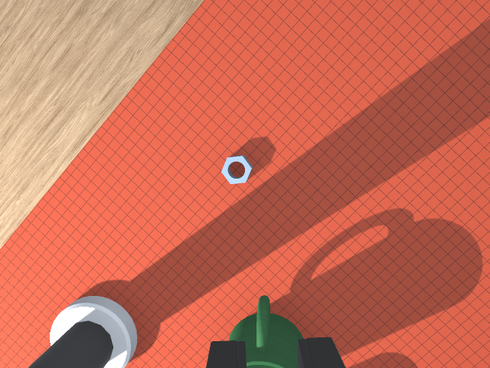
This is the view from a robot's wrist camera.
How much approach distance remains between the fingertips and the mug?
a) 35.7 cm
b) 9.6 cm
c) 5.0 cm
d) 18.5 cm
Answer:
d
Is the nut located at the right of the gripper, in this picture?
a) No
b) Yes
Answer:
a
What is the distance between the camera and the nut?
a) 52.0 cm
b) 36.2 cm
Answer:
b
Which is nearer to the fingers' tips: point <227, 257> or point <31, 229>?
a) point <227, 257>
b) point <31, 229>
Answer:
a
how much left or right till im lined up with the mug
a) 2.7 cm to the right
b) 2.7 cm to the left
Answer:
a
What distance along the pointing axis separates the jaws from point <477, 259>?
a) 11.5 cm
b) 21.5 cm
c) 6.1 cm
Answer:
b
